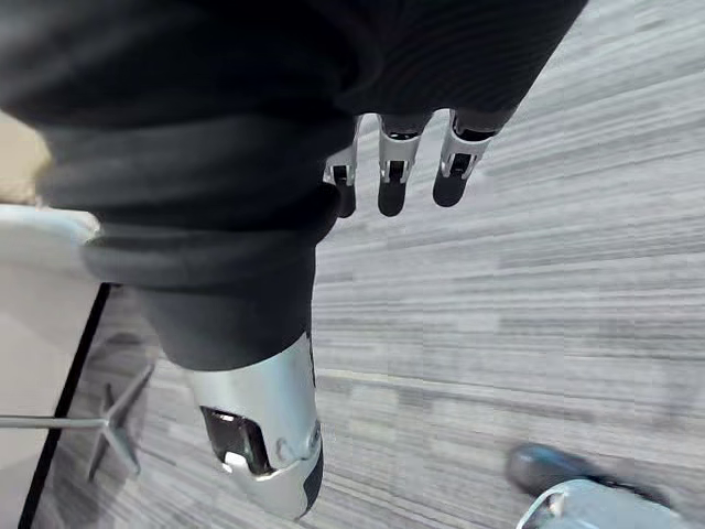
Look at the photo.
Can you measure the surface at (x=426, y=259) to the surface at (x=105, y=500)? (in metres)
1.215 metres
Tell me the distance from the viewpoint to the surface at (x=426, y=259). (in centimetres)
66.6 centimetres
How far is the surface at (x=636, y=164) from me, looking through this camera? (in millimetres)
524 millimetres
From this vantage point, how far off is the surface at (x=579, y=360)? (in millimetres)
481 millimetres
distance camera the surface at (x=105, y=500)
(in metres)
1.013 metres
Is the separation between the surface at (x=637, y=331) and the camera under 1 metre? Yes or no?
Yes
